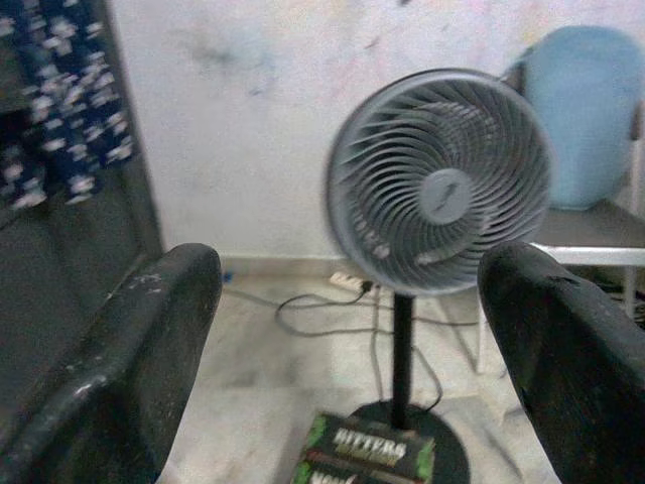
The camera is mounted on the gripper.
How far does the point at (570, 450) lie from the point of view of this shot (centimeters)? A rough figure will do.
7 centimetres
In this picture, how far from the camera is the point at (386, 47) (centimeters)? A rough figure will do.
105 centimetres
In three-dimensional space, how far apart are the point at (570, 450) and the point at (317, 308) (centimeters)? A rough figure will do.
120 centimetres
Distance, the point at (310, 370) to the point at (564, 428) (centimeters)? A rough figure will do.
103 centimetres
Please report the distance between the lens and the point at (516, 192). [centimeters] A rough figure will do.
48 centimetres
